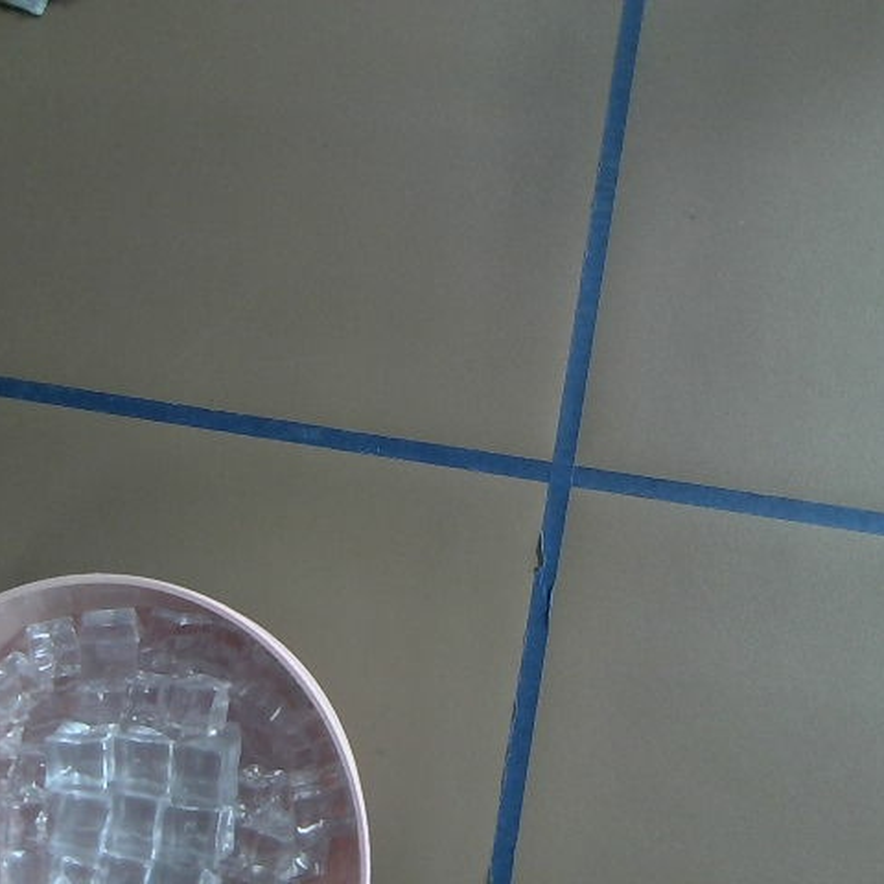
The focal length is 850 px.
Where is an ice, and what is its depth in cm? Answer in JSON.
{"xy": [203, 759], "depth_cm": 34.3}
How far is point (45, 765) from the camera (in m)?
0.346
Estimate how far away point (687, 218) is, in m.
0.412
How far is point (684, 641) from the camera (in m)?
0.390
